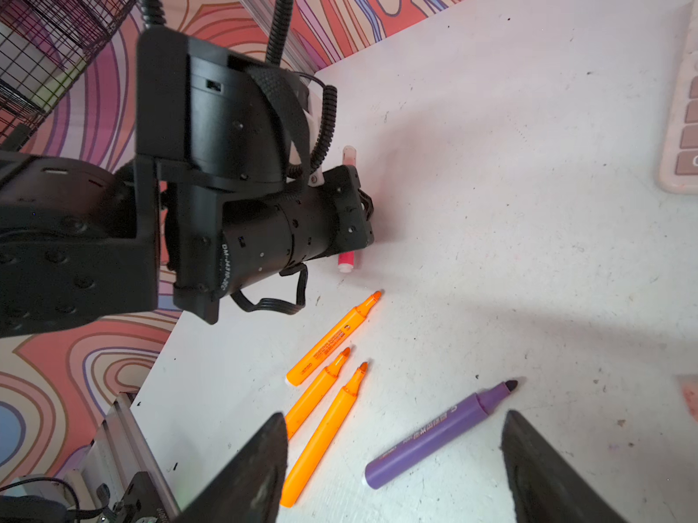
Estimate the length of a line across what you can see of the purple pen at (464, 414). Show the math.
Physical span ≈ 12.1 cm
Opposite edges: (365, 480), (520, 378)
Apparent span = sqrt((520 - 365)^2 + (480 - 378)^2) = 186 px
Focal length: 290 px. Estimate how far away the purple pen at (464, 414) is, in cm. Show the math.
Distance = focal length * physical span / apparent span = 290 * 12.1 / 186 = 18.9 cm
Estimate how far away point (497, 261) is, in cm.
23.0
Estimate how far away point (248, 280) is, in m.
0.175
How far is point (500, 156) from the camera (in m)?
0.274
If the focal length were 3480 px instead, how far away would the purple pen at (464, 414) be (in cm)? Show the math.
Distance = focal length * physical span / apparent span = 3480 * 12.1 / 186 = 226.4 cm
